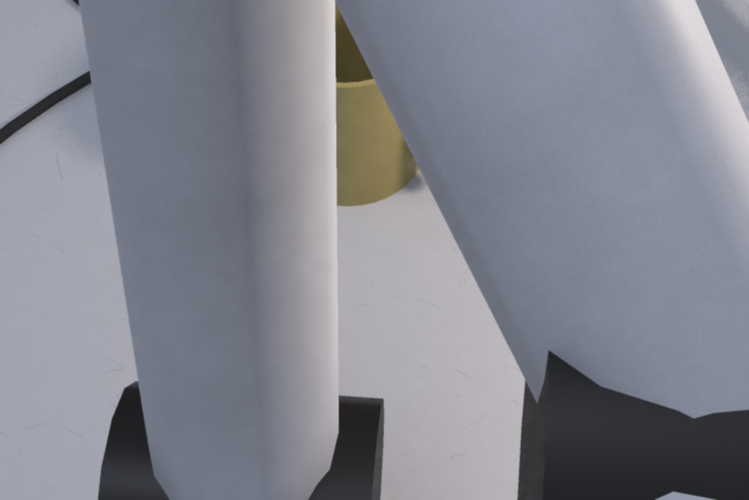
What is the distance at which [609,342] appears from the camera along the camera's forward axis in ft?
0.931

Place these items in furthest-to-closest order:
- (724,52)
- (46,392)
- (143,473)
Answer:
(724,52) > (46,392) > (143,473)

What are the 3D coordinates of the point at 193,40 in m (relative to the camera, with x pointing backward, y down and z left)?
(-0.343, -0.050, 0.043)

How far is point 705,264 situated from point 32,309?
18.76 inches

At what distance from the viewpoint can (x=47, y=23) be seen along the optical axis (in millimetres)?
805

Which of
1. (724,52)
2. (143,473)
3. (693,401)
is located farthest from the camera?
(724,52)

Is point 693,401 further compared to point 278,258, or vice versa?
point 278,258

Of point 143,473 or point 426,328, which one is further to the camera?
point 426,328

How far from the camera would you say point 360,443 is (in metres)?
0.496

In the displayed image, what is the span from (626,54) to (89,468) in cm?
43.7

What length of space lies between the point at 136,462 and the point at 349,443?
74 millimetres

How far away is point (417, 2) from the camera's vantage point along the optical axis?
26.7cm

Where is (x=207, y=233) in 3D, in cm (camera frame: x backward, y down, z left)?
(-38.8, -0.4, 4.5)

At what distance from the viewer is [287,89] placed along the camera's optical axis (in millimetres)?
363

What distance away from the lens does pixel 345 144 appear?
27.16 inches

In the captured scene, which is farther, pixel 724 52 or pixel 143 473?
pixel 724 52

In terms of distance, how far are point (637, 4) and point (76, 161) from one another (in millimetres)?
520

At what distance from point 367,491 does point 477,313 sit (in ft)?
0.717

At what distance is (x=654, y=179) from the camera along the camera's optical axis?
273mm

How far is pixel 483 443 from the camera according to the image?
65.2 centimetres

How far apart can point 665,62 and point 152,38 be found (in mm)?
131

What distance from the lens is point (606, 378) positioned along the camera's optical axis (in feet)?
0.943

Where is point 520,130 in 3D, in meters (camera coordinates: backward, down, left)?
(-0.271, -0.022, -0.027)
